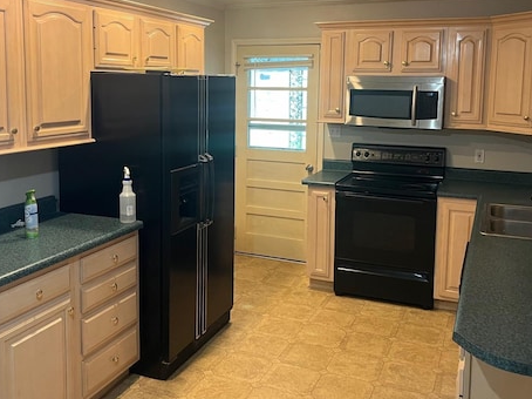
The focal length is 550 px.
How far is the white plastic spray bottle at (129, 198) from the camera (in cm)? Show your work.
Edge pixels: (127, 166), (127, 223)
Physical size: about 31.1 cm
Size in the image = 223 - 166 = 57 px
Depth = focal length * physical size / size in the image = 550 * 31.1 / 57 = 300.1 cm
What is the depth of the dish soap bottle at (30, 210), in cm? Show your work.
Edge pixels: (29, 189), (32, 238)
Physical size: about 24.5 cm
Size in the image = sqrt((32 - 29)^2 + (238 - 189)^2) = 49 px
Depth = focal length * physical size / size in the image = 550 * 24.5 / 49 = 275.0 cm
